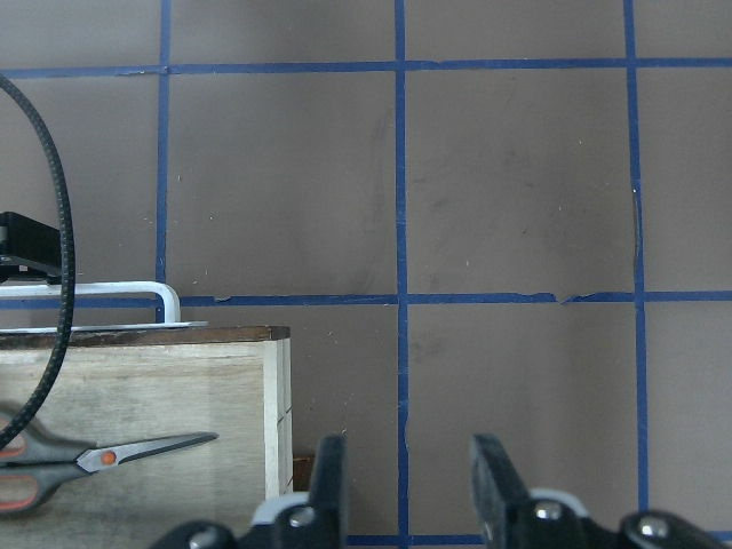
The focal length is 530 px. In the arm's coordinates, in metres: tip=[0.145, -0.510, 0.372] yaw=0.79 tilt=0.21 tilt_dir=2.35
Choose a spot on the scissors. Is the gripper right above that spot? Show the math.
Scissors: pixel (103, 459)
Where the gripper would land: (384, 371)
Error right in the image ≈ -0.197 m
Error up in the image ≈ -0.042 m
Image right, in the arm's axes = (cos(yaw), sin(yaw)) = (cos(0.79), sin(0.79)) = (0.704, 0.710)
Image up, in the arm's axes = (-sin(yaw), cos(yaw)) = (-0.710, 0.704)
Move = error right × image right + error up × image up = -0.197 × (0.704, 0.710) + (-0.042) × (-0.710, 0.704) = (-0.109, -0.169) m
Target = tip + move = (0.145, -0.510) + (-0.109, -0.169) = (0.036, -0.679) m
Distance to move = √((-0.109)² + (-0.169)²) = 0.201 m
Lined up (within 0.02 m)? 0.201 ≥ 0.02, so no
